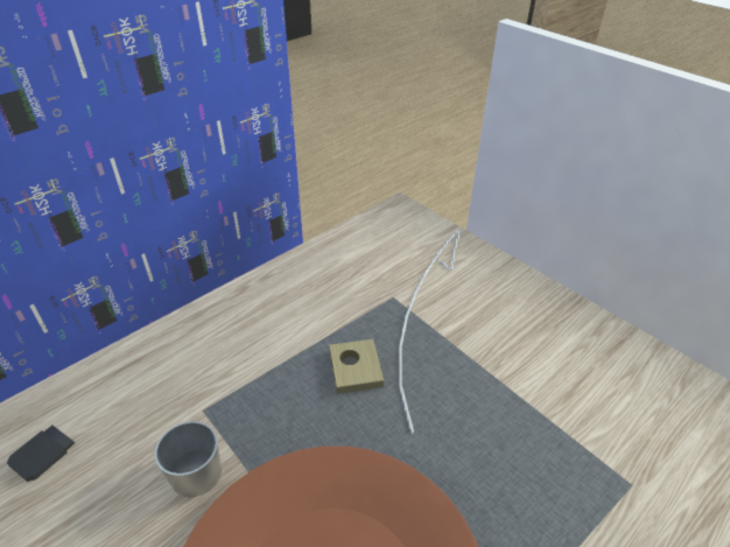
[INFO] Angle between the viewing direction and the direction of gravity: 49°
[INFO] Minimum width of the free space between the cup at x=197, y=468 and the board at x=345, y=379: 13 cm
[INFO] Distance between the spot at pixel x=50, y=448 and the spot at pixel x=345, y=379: 29 cm
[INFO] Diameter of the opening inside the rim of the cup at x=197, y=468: 5 cm
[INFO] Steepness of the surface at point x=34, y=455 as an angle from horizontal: 0°
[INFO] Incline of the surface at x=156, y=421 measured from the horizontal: 0°
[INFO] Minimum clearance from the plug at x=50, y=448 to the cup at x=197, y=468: 10 cm
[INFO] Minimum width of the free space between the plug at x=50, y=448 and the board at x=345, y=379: 26 cm
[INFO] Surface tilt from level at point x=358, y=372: 0°
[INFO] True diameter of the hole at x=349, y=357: 2 cm
